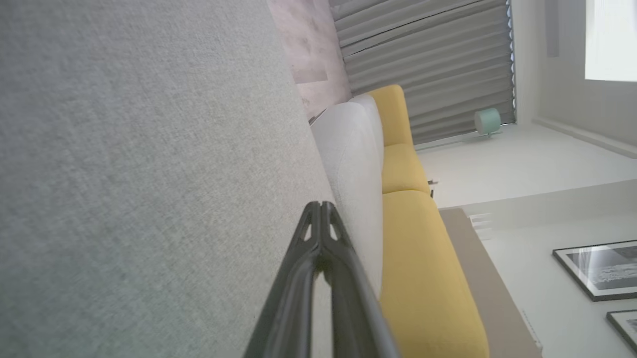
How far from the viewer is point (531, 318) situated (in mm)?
1192

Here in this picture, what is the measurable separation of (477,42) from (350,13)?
5.138 ft

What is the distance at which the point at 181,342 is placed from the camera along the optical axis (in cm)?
11.8

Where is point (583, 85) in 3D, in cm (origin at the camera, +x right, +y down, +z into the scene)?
(255.4, -100.5, 218.8)

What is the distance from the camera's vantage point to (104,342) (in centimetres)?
8.9

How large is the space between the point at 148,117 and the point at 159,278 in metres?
0.081

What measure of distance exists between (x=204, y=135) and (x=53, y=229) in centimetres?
9.1

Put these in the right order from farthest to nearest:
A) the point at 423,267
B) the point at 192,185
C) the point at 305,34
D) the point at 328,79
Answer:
1. the point at 328,79
2. the point at 305,34
3. the point at 423,267
4. the point at 192,185

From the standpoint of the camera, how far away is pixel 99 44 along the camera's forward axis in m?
0.105

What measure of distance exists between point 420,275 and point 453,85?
9.782 ft

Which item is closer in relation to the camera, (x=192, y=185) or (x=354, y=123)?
(x=192, y=185)

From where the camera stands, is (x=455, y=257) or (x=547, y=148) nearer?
(x=455, y=257)

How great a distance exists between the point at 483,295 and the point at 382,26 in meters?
3.113

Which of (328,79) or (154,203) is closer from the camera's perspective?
(154,203)

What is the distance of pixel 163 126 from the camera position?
0.130 metres

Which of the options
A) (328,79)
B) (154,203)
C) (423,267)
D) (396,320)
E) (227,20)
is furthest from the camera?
(328,79)

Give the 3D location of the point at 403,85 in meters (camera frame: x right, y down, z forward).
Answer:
(1.123, -1.369, 3.184)

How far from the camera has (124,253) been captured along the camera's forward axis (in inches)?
4.03

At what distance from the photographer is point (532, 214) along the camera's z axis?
172.5 cm

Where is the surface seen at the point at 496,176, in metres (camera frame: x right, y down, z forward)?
(1.536, -0.115, 2.067)

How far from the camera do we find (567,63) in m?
2.338

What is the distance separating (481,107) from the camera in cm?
309.4

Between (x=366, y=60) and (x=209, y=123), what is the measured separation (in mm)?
3485
